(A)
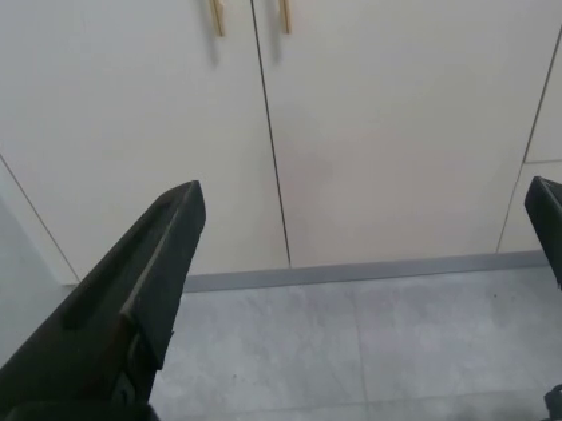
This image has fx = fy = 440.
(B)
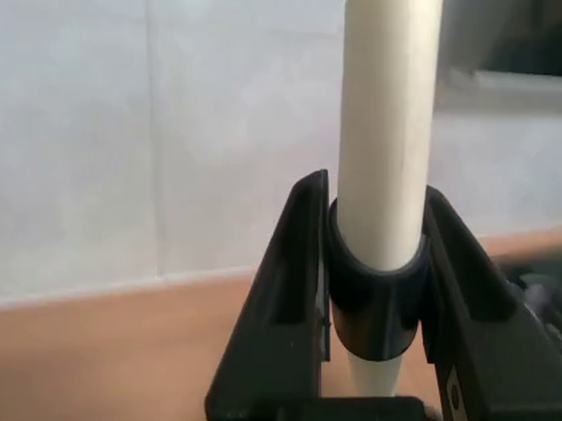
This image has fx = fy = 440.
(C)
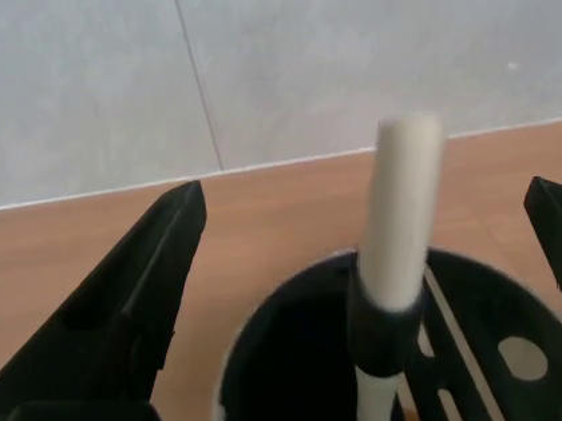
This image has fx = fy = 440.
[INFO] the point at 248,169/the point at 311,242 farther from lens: The point at 248,169.
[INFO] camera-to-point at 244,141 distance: 24 inches.
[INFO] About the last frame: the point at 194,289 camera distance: 17 inches.
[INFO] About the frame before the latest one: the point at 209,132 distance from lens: 23 inches.
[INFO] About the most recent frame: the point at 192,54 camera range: 21 inches.
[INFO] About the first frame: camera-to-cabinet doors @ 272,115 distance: 24 inches.
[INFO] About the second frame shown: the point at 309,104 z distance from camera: 24 inches.
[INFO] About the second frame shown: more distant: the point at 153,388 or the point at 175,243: The point at 175,243.
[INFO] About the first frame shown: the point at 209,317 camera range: 35 inches.
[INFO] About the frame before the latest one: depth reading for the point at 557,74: 24 inches.
